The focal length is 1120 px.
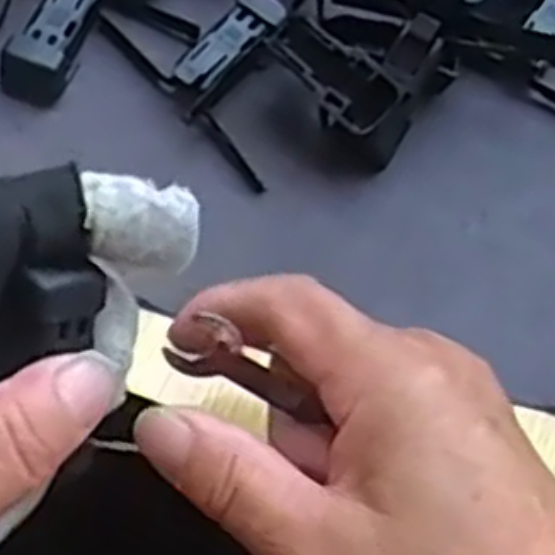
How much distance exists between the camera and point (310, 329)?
269 millimetres

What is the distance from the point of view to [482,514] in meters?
0.242

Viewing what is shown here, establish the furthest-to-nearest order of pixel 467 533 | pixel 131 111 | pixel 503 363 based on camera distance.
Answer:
pixel 131 111, pixel 503 363, pixel 467 533

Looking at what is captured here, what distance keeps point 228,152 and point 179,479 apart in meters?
0.136

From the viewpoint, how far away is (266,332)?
0.911 feet

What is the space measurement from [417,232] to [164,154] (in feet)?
0.285

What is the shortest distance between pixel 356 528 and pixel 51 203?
98mm

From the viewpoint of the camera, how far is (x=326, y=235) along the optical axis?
35.9 cm

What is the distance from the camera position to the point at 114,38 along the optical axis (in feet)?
1.264

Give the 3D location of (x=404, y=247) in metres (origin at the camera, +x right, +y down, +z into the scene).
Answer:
(0.041, -0.010, 0.360)

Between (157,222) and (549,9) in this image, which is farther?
(549,9)

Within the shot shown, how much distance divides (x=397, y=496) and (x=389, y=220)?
5.39 inches

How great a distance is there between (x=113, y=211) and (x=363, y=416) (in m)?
0.073

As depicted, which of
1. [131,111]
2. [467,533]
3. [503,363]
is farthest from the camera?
[131,111]

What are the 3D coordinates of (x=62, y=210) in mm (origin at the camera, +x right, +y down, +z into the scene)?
(-46, -14, 239)

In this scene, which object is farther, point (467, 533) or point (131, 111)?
point (131, 111)

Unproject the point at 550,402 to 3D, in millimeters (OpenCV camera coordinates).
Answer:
(82, 37, 335)

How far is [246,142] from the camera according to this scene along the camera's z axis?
1.216 feet

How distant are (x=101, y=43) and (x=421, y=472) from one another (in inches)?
8.16

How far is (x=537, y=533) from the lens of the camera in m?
0.246

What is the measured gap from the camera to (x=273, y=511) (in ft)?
0.830

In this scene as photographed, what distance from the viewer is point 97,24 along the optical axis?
1.269 feet

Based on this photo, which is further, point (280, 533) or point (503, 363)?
point (503, 363)
